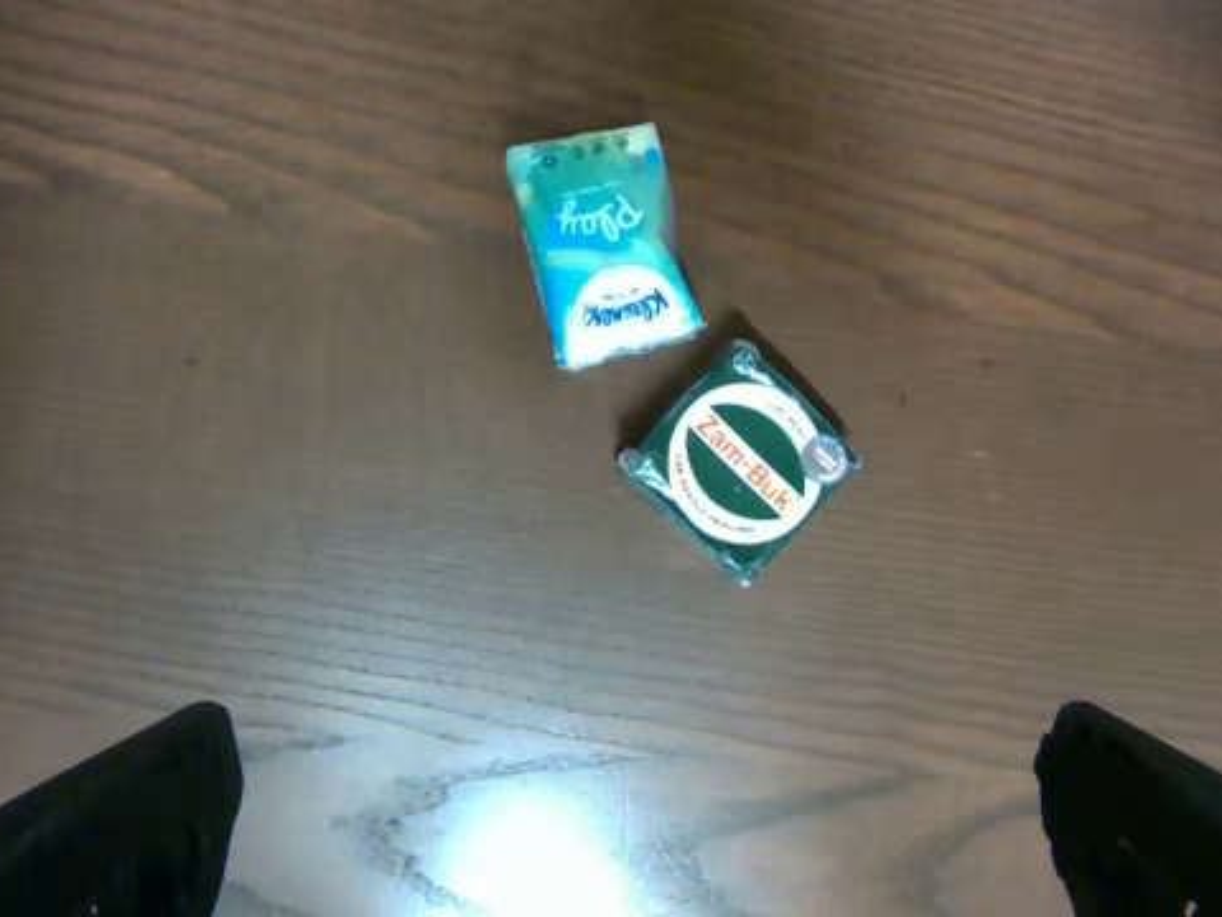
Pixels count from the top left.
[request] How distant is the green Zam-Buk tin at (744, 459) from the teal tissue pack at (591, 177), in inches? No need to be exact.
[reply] Around 4 in, point to point.
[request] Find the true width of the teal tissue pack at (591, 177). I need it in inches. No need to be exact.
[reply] About 2 in, judging by the image.
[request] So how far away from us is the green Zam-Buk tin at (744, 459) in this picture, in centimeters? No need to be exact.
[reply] Estimated at 29 cm.
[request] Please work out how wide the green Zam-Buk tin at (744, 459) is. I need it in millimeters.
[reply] Around 62 mm across.
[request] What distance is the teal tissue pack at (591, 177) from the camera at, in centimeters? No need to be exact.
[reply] 27 cm or so.
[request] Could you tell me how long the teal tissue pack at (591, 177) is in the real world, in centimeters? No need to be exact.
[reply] Probably 7 cm.
